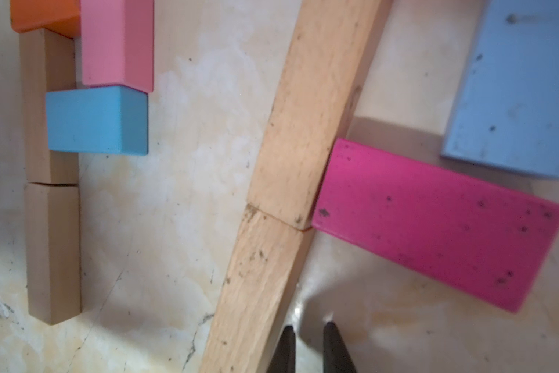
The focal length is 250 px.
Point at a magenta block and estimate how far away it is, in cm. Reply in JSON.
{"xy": [434, 227], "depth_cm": 6.9}
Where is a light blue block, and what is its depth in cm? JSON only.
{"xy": [538, 81], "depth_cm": 5.9}
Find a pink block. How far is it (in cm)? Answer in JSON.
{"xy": [115, 36], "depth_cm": 10.7}
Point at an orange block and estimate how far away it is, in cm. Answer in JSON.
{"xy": [43, 6], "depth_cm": 12.3}
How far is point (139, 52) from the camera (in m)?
0.112
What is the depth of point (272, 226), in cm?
8.8
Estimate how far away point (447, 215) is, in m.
0.068
